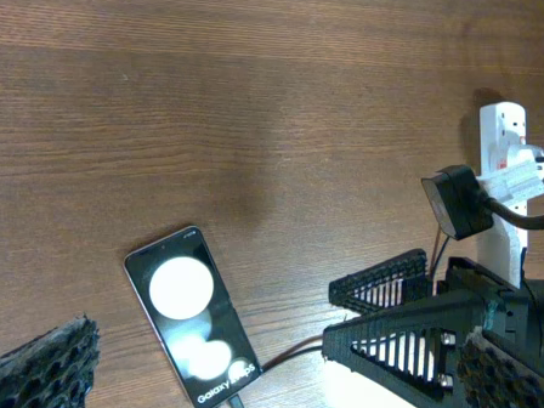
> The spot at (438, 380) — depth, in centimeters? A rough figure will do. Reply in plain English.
Along the camera's viewing axis, the spot at (438, 380) is 19cm out.
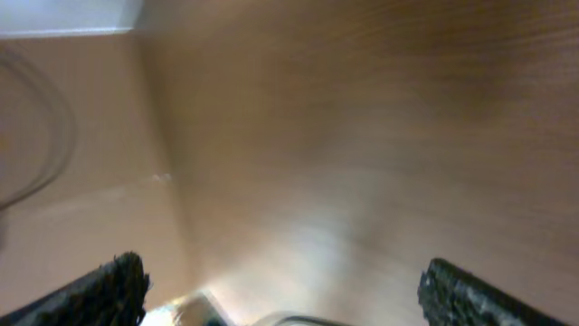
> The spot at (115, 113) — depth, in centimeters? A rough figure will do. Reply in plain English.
Along the camera's viewing axis, the spot at (115, 113) is 80cm out.
